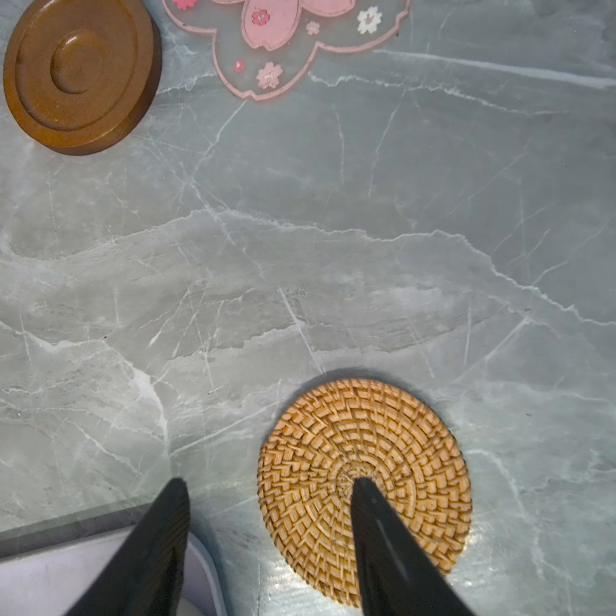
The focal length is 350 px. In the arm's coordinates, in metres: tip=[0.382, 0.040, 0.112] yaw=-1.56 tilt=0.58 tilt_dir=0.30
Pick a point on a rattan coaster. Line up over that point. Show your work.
Rattan coaster: pixel (365, 438)
Where the gripper would land: (305, 416)
Offset right in the image ≈ 0.032 m
Offset up in the image ≈ -0.009 m
Image right, in the arm's axes = (cos(yaw), sin(yaw)) = (cos(-1.56), sin(-1.56)) = (0.011, -1.000)
Image up, in the arm's axes = (-sin(yaw), cos(yaw)) = (1.000, 0.011)
Move = offset right * image right + offset up * image up = 0.032 * (0.011, -1.000) + (-0.009) * (1.000, 0.011) = (-0.009, -0.032) m
New position = tip + move = (0.382, 0.040) + (-0.009, -0.032) = (0.373, 0.008) m
Distance to move = sqrt((-0.009)^2 + (-0.032)^2) = 0.033 m
Lined up before moving (within 0.02 m)? 0.033 >= 0.02, so no
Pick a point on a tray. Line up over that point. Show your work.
Tray: pixel (1, 581)
Where the gripper would land: (305, 416)
Offset right in the image ≈ -0.191 m
Offset up in the image ≈ -0.104 m
Image right, in the arm's axes = (cos(yaw), sin(yaw)) = (cos(-1.56), sin(-1.56)) = (0.011, -1.000)
Image up, in the arm's axes = (-sin(yaw), cos(yaw)) = (1.000, 0.011)
Move = offset right * image right + offset up * image up = -0.191 * (0.011, -1.000) + (-0.104) * (1.000, 0.011) = (-0.106, 0.190) m
New position = tip + move = (0.382, 0.040) + (-0.106, 0.190) = (0.276, 0.230) m
Distance to move = sqrt((-0.106)^2 + 0.190^2) = 0.218 m
Lined up before moving (within 0.02 m)? 0.218 >= 0.02, so no
